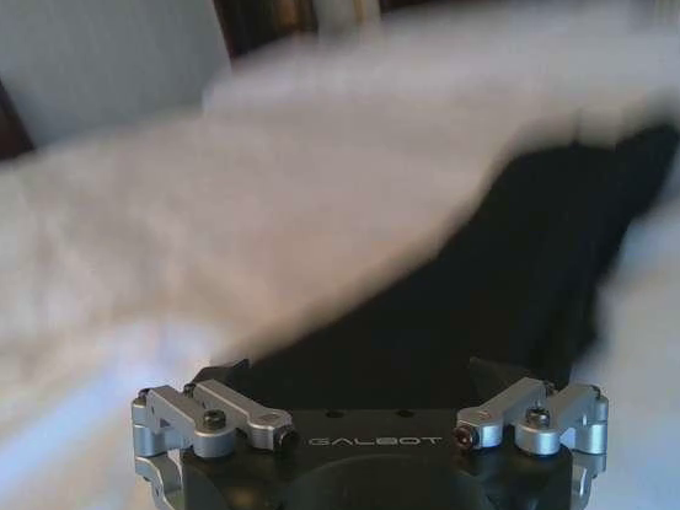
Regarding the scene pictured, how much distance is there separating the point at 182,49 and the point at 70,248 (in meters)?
3.281

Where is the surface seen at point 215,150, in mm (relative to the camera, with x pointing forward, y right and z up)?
(1004, -258, 217)

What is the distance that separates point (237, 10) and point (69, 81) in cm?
125.2

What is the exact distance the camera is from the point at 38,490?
30.2cm

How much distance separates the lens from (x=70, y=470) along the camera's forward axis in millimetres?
311

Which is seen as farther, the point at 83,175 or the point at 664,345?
the point at 83,175

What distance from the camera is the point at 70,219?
76.3 centimetres

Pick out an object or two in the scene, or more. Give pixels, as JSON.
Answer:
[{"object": "black shirt", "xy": [529, 263]}]

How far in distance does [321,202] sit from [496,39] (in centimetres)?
69.9

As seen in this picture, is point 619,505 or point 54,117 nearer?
point 619,505

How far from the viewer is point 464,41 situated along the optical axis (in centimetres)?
115.5

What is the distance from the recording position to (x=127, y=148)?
120.7 centimetres

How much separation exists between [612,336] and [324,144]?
663mm

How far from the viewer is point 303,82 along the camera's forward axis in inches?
53.36

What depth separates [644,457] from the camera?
233 mm

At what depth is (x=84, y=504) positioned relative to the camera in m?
0.288

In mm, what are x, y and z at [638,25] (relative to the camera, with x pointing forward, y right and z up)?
(881, 542, 418)

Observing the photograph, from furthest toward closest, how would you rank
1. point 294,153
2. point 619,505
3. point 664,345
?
1. point 294,153
2. point 664,345
3. point 619,505
